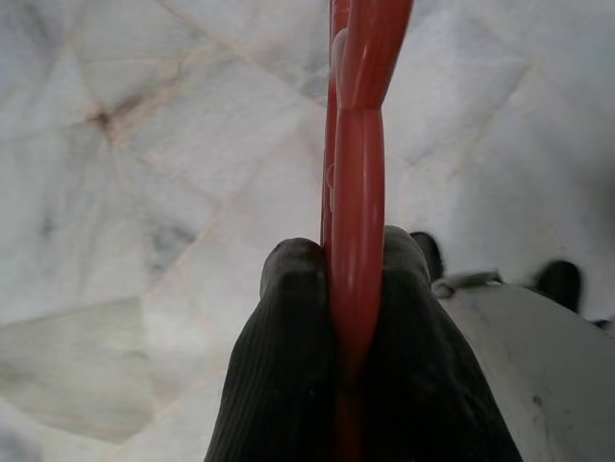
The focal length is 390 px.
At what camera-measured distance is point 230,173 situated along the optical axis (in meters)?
0.662

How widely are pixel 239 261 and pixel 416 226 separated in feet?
0.991

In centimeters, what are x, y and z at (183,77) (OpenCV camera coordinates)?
(-22.1, -26.1, 66.1)

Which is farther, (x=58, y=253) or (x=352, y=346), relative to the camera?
(x=58, y=253)

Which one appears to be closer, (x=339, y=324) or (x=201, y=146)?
(x=339, y=324)

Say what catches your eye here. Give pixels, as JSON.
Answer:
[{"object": "red hanger", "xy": [357, 144]}]

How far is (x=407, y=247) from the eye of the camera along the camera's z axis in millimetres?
76

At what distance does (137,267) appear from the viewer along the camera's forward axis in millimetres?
680

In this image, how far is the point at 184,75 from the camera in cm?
66.0

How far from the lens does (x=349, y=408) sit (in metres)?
0.063

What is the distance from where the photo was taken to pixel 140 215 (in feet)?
2.219

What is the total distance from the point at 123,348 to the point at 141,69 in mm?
490

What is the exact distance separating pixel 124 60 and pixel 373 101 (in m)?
0.749

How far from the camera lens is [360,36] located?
0.187 feet

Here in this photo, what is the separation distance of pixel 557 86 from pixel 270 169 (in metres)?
0.484

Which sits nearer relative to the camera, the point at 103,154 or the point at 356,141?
the point at 356,141

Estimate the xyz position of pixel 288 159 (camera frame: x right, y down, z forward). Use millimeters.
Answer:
(-40, -120, 654)

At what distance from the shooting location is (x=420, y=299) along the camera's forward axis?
62 millimetres
